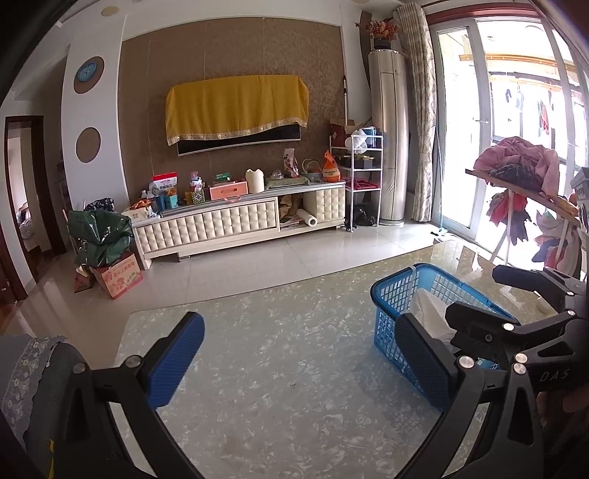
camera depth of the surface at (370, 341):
399 millimeters
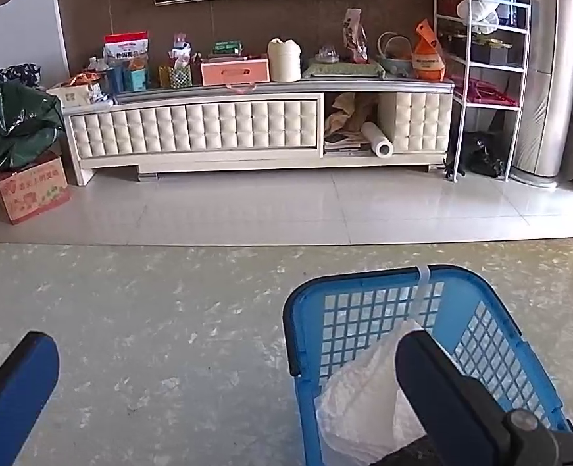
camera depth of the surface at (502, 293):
492 millimeters
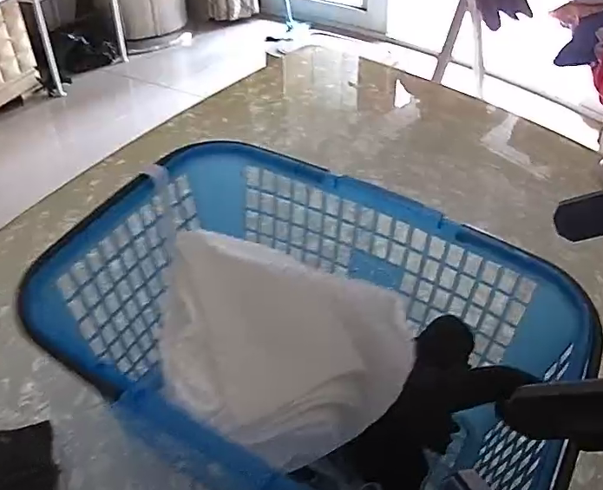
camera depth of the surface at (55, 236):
462 millimeters
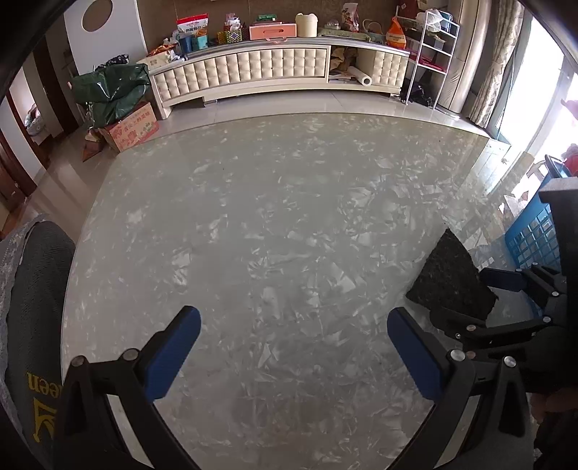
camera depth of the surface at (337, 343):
148 millimeters
